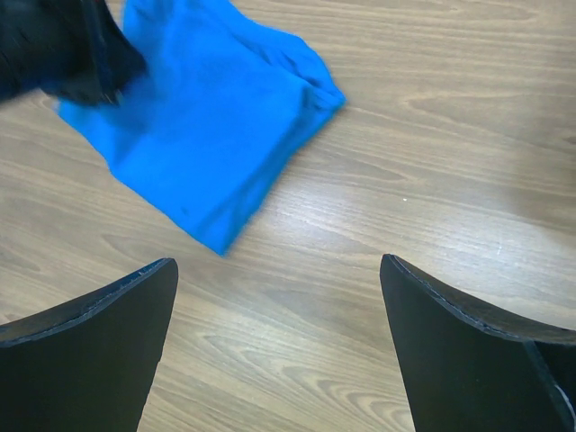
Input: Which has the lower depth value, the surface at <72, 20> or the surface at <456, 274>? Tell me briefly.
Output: The surface at <72, 20> is the nearer one.
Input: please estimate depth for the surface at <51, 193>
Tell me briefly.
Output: That's 45.4 centimetres.
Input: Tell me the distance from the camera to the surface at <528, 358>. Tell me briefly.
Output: The camera is 5.7 centimetres from the surface at <528, 358>.
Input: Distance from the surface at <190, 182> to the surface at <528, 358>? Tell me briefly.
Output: I'd say 33.8 centimetres.
